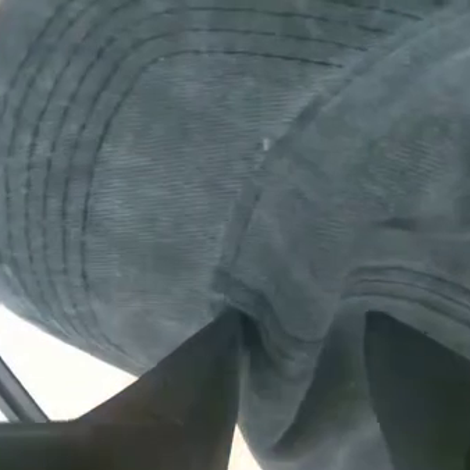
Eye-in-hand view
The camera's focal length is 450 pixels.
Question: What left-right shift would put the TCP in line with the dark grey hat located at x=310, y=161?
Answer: Left 2 millimeters.

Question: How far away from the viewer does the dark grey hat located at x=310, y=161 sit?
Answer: 88 millimeters.

